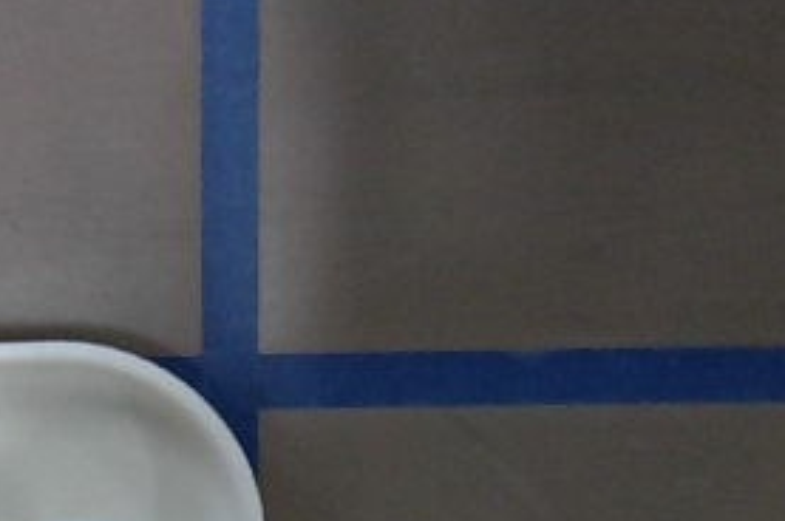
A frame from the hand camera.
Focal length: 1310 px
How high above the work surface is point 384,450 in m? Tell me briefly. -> It's 0.000 meters up.
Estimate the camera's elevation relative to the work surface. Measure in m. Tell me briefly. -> The camera is at 0.231 meters.
